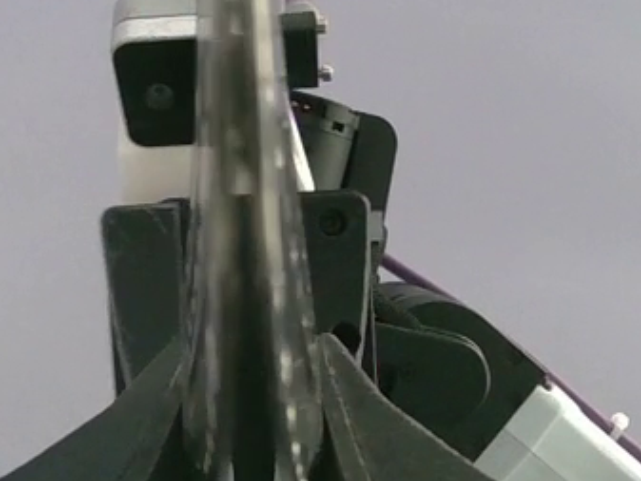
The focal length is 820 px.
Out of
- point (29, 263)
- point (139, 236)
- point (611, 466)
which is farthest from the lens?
point (29, 263)

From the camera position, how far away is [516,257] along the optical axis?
695 mm

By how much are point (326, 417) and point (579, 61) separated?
661 millimetres

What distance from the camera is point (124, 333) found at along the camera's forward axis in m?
0.216

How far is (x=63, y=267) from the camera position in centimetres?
69.3

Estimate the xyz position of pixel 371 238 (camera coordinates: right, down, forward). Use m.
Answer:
(0.014, -0.001, 0.239)

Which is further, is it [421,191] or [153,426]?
[421,191]

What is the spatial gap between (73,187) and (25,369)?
162 millimetres

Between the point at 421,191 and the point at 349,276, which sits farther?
the point at 421,191

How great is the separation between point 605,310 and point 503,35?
247 mm

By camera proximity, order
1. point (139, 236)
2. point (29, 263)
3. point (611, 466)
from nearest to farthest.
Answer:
point (139, 236) < point (611, 466) < point (29, 263)

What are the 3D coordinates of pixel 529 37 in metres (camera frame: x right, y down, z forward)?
(0.176, -0.172, 0.703)

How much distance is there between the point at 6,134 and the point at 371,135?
47.4 cm

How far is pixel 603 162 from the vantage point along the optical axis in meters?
0.701

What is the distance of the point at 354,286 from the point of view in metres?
0.226

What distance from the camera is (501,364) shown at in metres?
0.330

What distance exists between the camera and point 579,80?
703 mm

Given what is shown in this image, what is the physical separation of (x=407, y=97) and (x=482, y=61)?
0.231 ft

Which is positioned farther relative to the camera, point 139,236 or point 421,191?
point 421,191

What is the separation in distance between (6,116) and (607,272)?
0.532 meters

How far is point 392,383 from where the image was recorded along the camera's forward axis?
311 millimetres

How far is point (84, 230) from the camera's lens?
2.286 feet

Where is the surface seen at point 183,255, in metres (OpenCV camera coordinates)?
(-0.039, 0.004, 0.227)
